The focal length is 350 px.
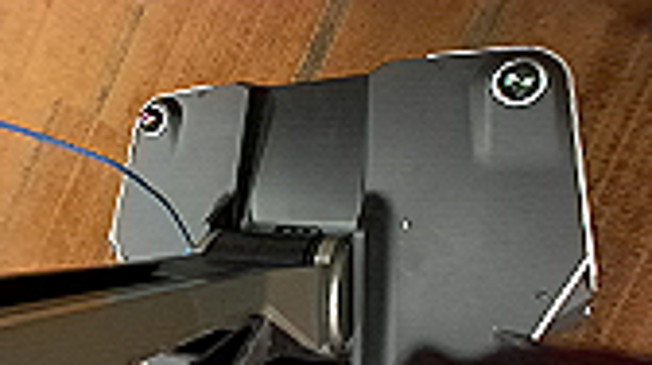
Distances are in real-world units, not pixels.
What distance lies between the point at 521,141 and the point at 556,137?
0.111ft

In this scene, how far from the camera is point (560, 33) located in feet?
2.082

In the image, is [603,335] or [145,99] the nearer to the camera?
[603,335]

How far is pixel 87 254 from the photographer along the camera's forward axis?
1013 mm

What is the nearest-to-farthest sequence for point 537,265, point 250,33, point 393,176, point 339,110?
1. point 537,265
2. point 393,176
3. point 339,110
4. point 250,33

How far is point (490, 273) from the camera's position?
37.0 cm

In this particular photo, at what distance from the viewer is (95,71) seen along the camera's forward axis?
1084 millimetres

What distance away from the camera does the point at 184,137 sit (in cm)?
55.8

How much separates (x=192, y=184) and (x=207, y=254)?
0.190 metres

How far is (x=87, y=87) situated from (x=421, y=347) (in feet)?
3.947

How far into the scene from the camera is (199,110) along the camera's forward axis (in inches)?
22.08

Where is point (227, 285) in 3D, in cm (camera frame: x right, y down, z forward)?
(-6.6, 6.9, 23.5)

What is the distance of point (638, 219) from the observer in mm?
556

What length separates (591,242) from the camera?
34.6 centimetres

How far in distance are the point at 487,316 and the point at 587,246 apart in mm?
120

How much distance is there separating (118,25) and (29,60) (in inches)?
16.32

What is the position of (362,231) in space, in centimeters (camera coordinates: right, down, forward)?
(4.1, 5.3, 38.1)

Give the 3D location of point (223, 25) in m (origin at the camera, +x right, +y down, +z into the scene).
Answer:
(-0.268, -0.414, 0.920)

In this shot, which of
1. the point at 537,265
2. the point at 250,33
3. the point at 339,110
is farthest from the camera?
the point at 250,33

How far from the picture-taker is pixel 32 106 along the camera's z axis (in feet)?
3.839

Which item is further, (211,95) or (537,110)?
(211,95)

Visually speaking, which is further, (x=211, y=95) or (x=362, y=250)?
(x=211, y=95)

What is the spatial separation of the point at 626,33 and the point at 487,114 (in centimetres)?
41.5
